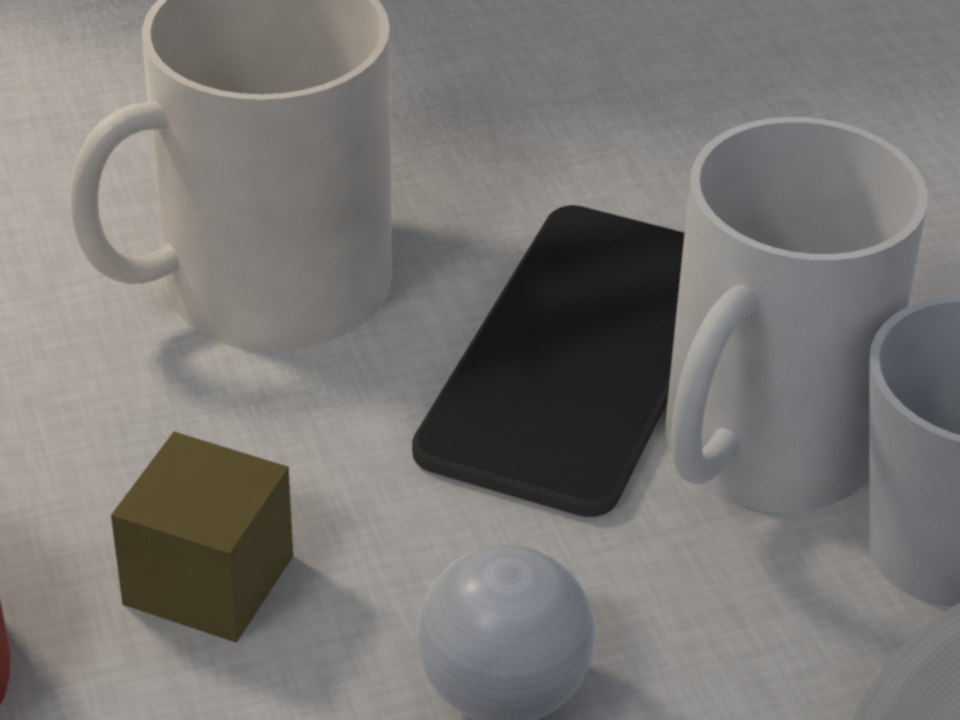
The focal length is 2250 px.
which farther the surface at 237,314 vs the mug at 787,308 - the surface at 237,314
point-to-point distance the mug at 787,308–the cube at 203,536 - 7.8 in
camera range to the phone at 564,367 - 32.1 in
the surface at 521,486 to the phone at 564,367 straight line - 2.5 in
